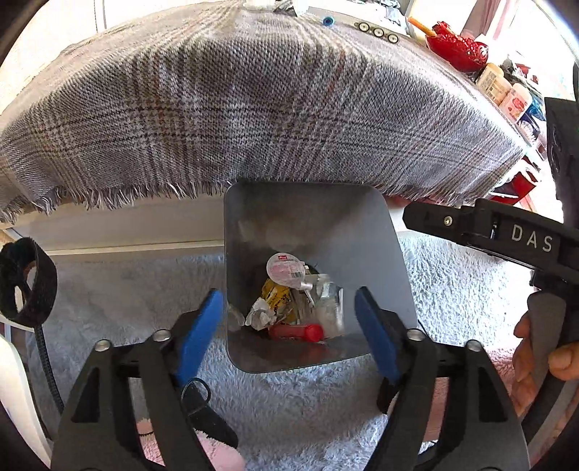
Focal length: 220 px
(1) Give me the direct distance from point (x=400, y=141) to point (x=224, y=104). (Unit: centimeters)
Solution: 17.0
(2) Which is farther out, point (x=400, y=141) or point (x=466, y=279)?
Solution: point (x=466, y=279)
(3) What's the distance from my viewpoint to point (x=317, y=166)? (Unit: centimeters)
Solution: 22.0
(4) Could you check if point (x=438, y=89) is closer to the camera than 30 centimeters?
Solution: yep
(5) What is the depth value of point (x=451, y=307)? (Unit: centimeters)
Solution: 46.8
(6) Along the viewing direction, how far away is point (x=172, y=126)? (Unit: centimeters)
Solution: 13.9
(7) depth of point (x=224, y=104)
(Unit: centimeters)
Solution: 13.4
